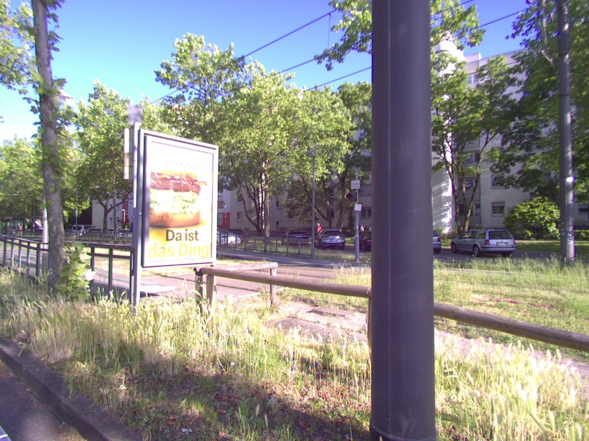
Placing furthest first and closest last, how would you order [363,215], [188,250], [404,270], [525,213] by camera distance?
[363,215], [525,213], [404,270], [188,250]

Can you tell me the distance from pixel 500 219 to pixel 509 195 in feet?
8.03

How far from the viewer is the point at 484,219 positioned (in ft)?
132

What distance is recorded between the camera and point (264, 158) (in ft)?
101

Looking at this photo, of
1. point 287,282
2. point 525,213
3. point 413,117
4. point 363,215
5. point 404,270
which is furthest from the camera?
point 363,215

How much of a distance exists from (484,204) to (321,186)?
662 inches

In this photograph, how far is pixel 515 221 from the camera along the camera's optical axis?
34.6 metres

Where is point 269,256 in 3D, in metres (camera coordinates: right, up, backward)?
(-1.19, -1.65, -17.51)

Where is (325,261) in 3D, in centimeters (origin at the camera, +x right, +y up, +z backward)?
(126, -167, -1590)

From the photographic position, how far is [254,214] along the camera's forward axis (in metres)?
51.1

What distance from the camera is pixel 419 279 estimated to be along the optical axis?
10.0 meters

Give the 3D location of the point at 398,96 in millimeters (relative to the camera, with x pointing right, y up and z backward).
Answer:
(541, 637, -2010)

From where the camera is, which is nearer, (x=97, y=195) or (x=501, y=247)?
(x=501, y=247)

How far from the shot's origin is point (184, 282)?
939 centimetres

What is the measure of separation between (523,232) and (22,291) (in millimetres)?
41712

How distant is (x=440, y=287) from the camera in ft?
26.9

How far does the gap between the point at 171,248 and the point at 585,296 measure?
6834 millimetres

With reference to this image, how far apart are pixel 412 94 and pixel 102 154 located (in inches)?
1430

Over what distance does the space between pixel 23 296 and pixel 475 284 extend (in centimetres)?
991

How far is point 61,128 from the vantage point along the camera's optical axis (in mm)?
5271

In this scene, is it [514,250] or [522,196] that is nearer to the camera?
[514,250]

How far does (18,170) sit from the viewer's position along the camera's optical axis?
1705 inches

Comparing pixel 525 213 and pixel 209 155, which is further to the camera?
pixel 525 213
